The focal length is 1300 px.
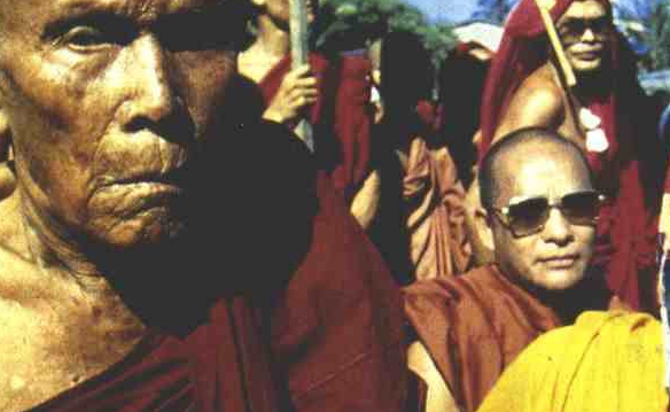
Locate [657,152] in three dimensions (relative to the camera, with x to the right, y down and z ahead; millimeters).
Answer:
(1560, -260, 6183)

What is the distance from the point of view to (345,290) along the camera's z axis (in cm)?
239

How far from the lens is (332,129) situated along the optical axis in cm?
593

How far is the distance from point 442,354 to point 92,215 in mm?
1429

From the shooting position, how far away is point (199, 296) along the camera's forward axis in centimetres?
231

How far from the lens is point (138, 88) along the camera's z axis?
207cm

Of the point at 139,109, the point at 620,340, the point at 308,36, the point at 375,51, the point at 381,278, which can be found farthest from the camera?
the point at 375,51

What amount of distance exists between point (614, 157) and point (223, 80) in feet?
12.2

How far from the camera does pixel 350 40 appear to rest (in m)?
15.9

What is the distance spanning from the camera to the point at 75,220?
215 cm

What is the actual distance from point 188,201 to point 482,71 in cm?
592

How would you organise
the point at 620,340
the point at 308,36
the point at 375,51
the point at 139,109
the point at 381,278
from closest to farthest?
1. the point at 139,109
2. the point at 381,278
3. the point at 620,340
4. the point at 308,36
5. the point at 375,51

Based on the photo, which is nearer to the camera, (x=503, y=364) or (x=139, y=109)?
(x=139, y=109)

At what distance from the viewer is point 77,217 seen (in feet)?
7.02

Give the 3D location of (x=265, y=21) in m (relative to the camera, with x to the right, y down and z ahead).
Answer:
(-0.30, -0.81, 5.75)

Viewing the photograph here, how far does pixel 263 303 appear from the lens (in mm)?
2349

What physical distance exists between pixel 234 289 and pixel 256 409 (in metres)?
0.21

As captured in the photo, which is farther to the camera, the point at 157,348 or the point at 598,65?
the point at 598,65

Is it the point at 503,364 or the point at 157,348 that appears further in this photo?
the point at 503,364

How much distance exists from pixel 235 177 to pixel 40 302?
1.33 feet

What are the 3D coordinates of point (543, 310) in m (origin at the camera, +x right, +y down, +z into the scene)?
(0.57, 0.29, 3.53)

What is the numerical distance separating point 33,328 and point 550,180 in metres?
1.72

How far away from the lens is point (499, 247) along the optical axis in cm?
362
